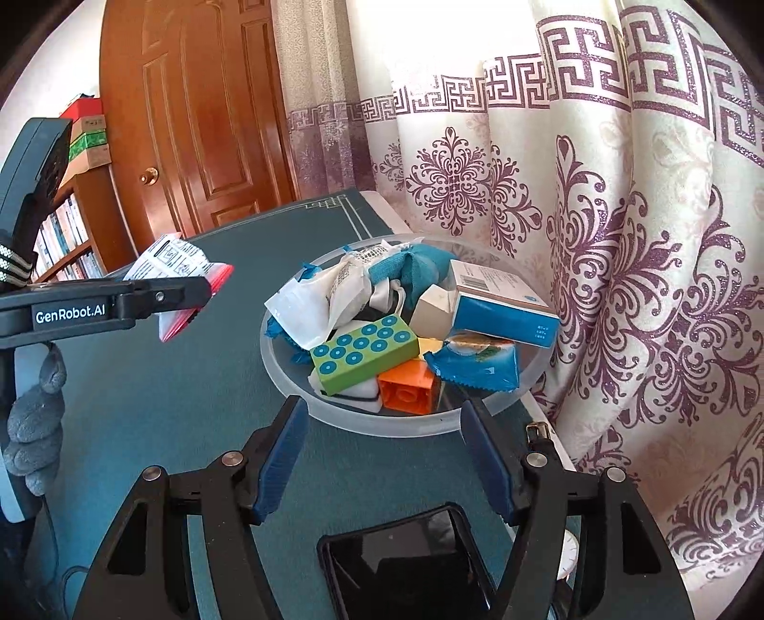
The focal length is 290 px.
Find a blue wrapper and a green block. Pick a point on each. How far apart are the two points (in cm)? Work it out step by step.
Blue wrapper: at (473, 360), depth ≈ 15.3 cm
Green block: at (351, 358), depth ≈ 16.2 cm
Difference in the image plane ≈ 6.6 cm
Depth difference = 16.2 - 15.3 = 0.9 cm
Total distance = √(difference in the image plane² + depth difference²) = √(6.6² + 0.9²) = 6.7 cm
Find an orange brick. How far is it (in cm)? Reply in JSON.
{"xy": [409, 388], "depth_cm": 16.8}
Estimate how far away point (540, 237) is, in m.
0.213
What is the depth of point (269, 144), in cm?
86.6
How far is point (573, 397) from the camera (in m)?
0.150
